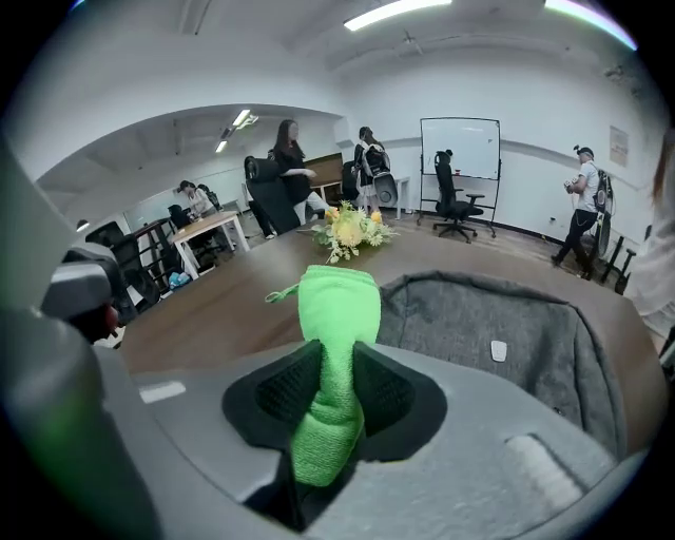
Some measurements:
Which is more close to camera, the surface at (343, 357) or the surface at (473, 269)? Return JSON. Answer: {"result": "surface at (343, 357)"}
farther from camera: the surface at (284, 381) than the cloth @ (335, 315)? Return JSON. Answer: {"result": false}
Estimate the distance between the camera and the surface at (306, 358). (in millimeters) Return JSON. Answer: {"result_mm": 83}
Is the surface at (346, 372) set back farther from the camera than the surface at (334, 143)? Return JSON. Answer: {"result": false}
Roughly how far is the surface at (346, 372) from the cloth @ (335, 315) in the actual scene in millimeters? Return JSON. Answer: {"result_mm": 39}
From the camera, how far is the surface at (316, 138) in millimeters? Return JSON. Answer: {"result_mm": 3351}
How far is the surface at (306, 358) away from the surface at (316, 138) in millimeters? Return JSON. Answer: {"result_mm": 4596}
